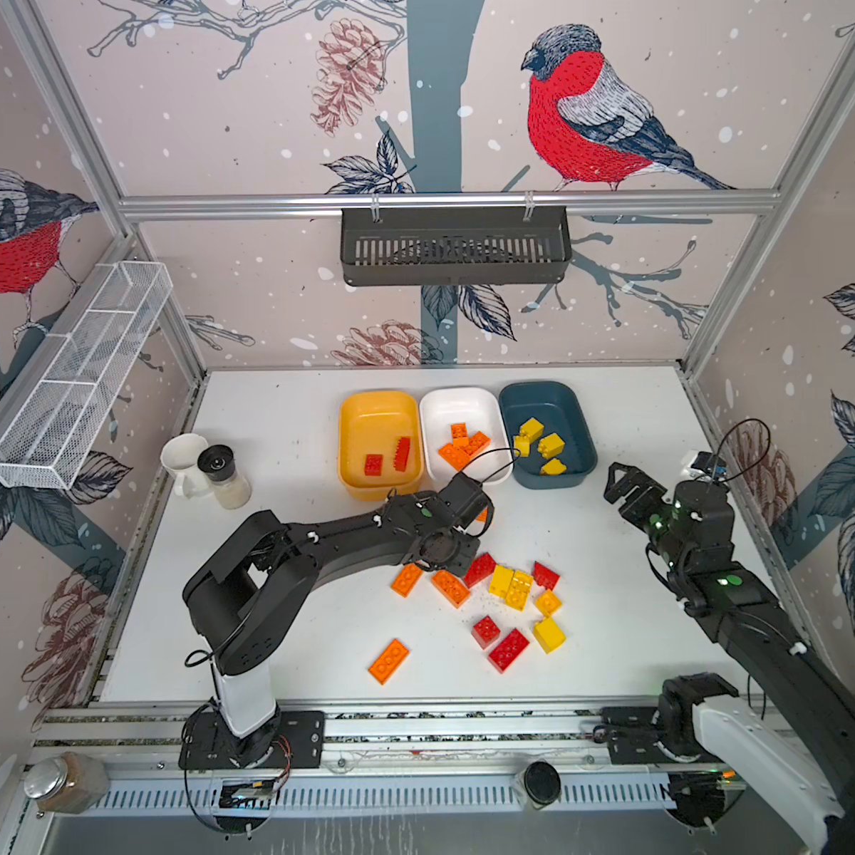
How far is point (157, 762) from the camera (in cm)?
73.1
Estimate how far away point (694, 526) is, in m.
0.606
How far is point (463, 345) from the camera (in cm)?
123.4
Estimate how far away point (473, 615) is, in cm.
86.4
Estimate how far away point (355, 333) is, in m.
1.207
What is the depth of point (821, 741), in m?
0.455
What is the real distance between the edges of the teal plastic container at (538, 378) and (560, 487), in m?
0.243
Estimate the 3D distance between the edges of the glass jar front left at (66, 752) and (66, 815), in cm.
7.6
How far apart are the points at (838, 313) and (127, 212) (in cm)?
121.0
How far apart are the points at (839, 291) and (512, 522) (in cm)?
65.0
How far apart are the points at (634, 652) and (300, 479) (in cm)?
66.1
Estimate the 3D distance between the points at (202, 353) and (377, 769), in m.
0.942
